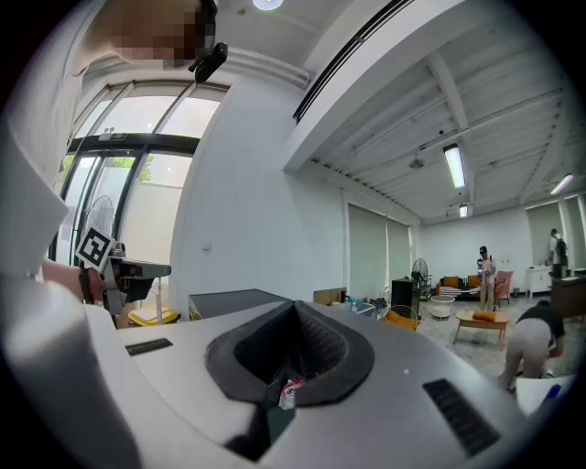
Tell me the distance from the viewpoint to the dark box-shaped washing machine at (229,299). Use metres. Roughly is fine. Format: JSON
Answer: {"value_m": 0.9}
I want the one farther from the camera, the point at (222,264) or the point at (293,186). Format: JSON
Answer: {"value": "point at (293,186)"}
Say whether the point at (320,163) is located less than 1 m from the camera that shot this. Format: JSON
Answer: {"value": false}
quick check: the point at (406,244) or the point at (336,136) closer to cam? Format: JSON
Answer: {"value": "point at (336,136)"}
